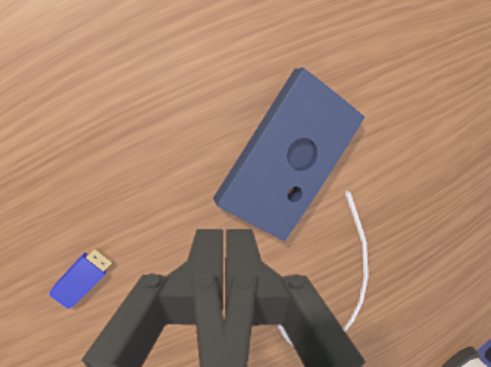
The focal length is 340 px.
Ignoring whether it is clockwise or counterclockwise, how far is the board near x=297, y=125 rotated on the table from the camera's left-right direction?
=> around 56°
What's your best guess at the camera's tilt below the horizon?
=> around 67°
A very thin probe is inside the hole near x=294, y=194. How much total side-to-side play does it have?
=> around 0.010 m
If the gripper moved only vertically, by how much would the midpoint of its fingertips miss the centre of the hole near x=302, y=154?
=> around 0.062 m
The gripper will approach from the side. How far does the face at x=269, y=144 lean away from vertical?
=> around 90°
